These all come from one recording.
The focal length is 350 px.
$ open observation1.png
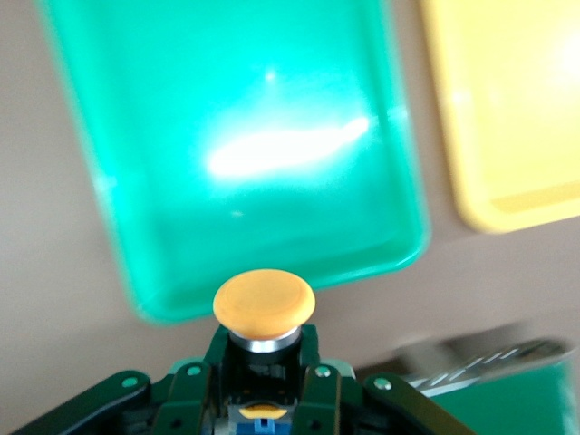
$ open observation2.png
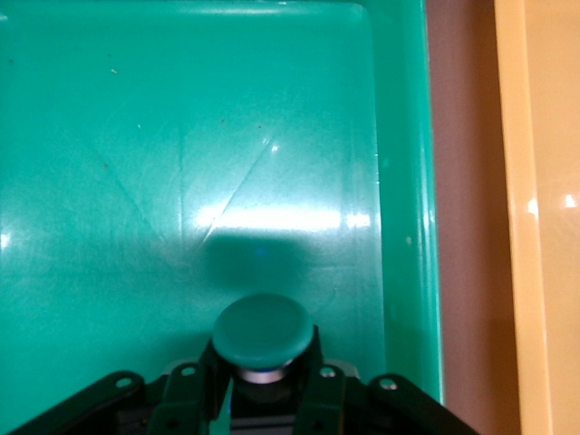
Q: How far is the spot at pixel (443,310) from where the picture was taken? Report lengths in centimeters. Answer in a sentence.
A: The camera sees the spot at pixel (443,310) at a depth of 18.7 centimetres.
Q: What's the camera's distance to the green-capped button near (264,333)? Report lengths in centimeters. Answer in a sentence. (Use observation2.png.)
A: The green-capped button near (264,333) has a depth from the camera of 13.0 centimetres.
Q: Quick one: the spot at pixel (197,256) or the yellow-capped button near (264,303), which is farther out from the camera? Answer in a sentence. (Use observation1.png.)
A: Of the yellow-capped button near (264,303) and the spot at pixel (197,256), the camera is farther from the spot at pixel (197,256).
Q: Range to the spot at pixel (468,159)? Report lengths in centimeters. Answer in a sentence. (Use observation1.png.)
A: Looking through the camera, the spot at pixel (468,159) is about 28.6 centimetres away.
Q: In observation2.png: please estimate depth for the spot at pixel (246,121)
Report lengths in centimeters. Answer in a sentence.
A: The range from the camera to the spot at pixel (246,121) is 19.1 centimetres.
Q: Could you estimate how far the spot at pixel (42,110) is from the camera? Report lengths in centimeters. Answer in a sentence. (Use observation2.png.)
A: The distance between the lens and the spot at pixel (42,110) is 18.5 centimetres.
